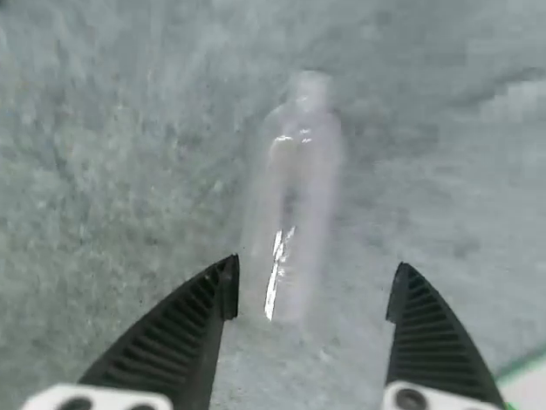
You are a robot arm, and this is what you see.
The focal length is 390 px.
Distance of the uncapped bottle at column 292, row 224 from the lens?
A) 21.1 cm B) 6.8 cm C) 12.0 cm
A) 21.1 cm
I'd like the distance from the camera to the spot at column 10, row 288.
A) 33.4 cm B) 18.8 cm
B) 18.8 cm
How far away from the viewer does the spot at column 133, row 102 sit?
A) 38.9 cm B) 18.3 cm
B) 18.3 cm
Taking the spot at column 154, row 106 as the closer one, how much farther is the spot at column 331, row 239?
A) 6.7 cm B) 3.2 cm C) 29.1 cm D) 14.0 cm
B) 3.2 cm
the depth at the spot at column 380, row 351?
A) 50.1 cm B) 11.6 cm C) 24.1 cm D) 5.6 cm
C) 24.1 cm
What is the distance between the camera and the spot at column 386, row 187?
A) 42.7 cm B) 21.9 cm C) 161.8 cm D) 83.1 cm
B) 21.9 cm
